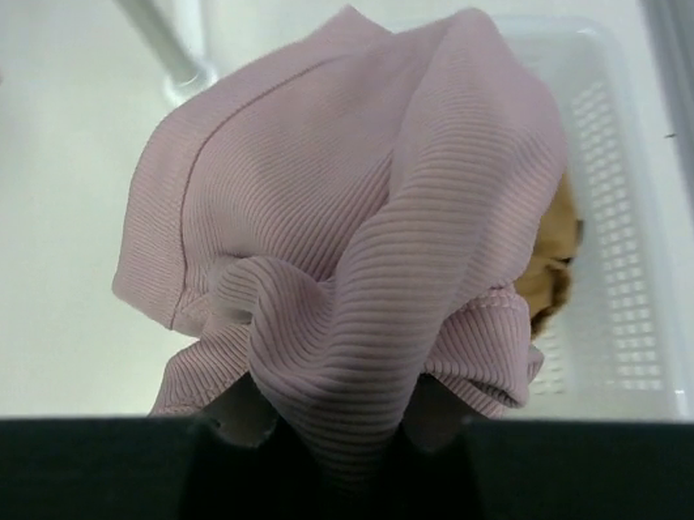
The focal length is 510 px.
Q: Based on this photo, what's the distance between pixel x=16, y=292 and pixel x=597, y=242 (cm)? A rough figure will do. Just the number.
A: 52
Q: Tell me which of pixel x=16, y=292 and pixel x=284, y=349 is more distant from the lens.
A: pixel x=16, y=292
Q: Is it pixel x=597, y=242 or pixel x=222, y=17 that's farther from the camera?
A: pixel x=222, y=17
